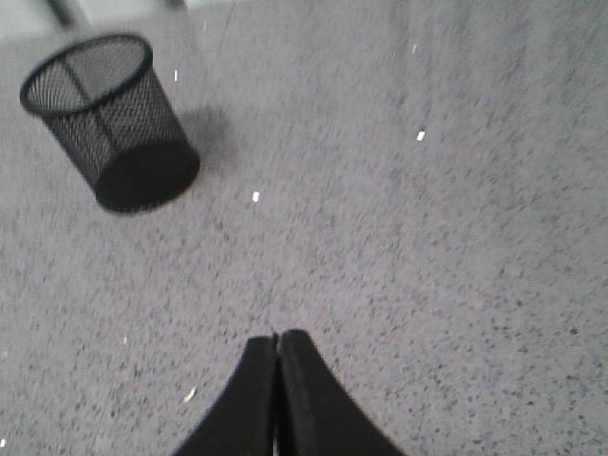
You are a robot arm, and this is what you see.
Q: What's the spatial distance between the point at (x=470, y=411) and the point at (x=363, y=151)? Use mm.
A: 192 mm
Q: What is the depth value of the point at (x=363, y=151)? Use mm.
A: 395 mm
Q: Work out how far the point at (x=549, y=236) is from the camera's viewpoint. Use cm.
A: 31.7 cm
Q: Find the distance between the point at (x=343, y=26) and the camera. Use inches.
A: 20.2 in
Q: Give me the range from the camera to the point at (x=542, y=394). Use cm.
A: 26.2 cm
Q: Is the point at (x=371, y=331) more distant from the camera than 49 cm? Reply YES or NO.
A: NO
